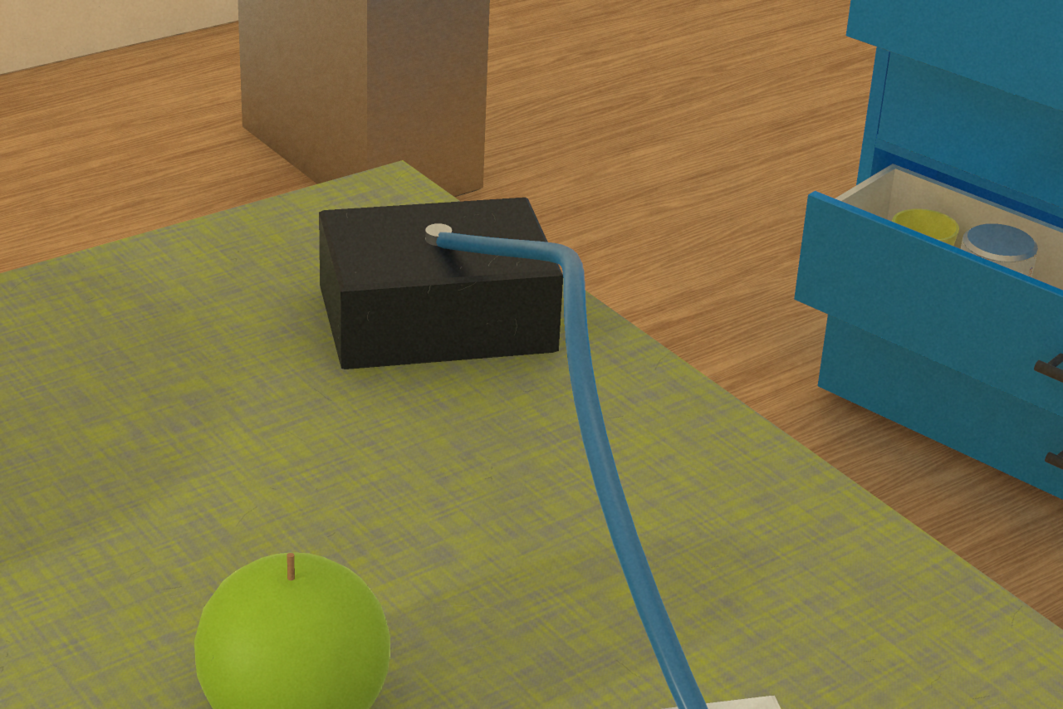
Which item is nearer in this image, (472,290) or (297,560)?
(297,560)

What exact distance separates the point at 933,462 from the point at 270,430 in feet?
4.525

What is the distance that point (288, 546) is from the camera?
80.8cm

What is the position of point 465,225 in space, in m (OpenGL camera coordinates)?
(-0.031, 0.061, -0.948)

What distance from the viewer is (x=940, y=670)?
0.762 metres

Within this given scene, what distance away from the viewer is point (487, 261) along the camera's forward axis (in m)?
0.920

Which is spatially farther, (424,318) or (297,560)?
(424,318)

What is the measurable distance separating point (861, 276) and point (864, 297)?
0.023 meters

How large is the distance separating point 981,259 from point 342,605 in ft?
4.440

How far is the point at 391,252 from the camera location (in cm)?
92.3

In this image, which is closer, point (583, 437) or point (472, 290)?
point (583, 437)

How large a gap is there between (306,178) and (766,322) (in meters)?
0.655

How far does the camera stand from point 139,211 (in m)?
2.531

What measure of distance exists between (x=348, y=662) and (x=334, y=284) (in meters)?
0.274

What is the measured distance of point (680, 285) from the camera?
2435mm

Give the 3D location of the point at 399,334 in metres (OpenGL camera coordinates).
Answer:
(-0.060, 0.009, -0.915)

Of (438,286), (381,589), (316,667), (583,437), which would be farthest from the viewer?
(438,286)

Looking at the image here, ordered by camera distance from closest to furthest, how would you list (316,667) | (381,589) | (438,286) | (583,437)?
(583,437)
(316,667)
(381,589)
(438,286)

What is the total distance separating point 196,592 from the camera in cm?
78.2

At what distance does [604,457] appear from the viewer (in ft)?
1.973

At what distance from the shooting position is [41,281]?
97.4 cm

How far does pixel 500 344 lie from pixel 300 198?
0.608 ft

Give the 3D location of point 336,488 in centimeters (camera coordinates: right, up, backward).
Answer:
(-8.2, -5.6, -84.3)
